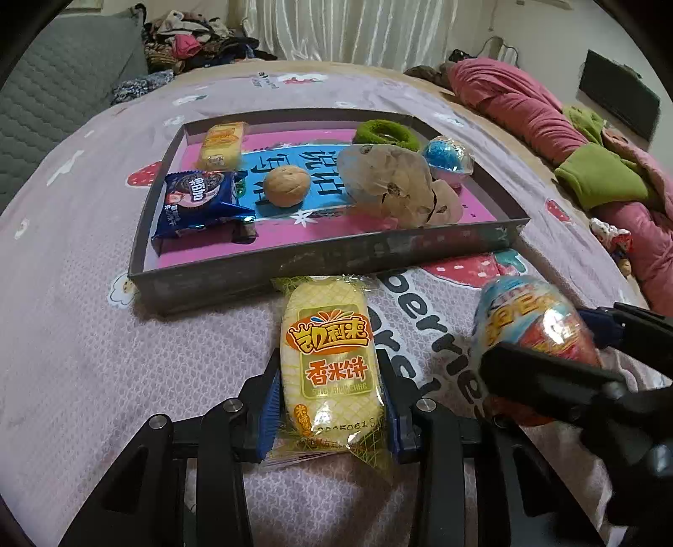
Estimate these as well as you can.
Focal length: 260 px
(1) Along the viewing direction, how far away is the spot at pixel (358, 290)?
Solution: 12.5 centimeters
(2) Is the distance from the camera to the spot at pixel (162, 121) smaller than the distance from the camera to the spot at pixel (284, 394)?
Solution: No
(3) Along the viewing direction, how far away is the spot at pixel (274, 501)?
Solution: 7.7 centimeters
(4) Compared with the spot at pixel (198, 232), is the spot at pixel (172, 155) farther from the camera?
Solution: Yes
(5) From where this photo was taken, how far away is the spot at pixel (200, 189)?
Solution: 15.1 centimeters
(6) Straight-line distance, the spot at pixel (172, 155) to the spot at pixel (358, 290)?
Solution: 21.7 centimeters
